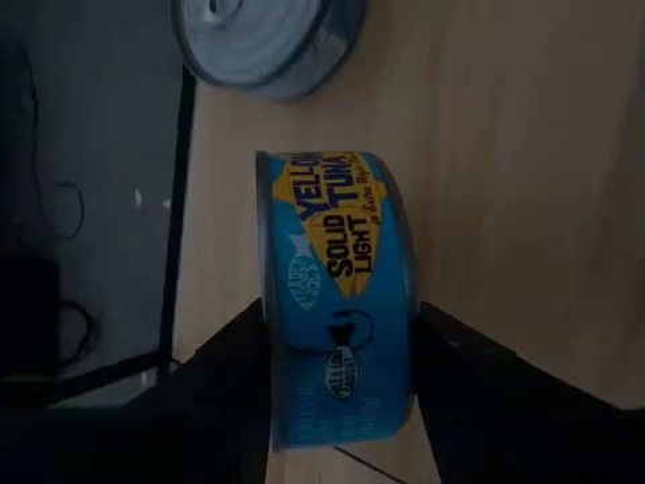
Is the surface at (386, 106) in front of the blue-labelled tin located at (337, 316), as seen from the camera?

no

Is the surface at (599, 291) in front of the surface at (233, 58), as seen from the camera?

yes

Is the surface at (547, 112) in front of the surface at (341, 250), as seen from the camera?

no

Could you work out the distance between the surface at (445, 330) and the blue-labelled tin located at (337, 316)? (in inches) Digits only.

0.8

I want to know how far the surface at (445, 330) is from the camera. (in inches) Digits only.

3.4

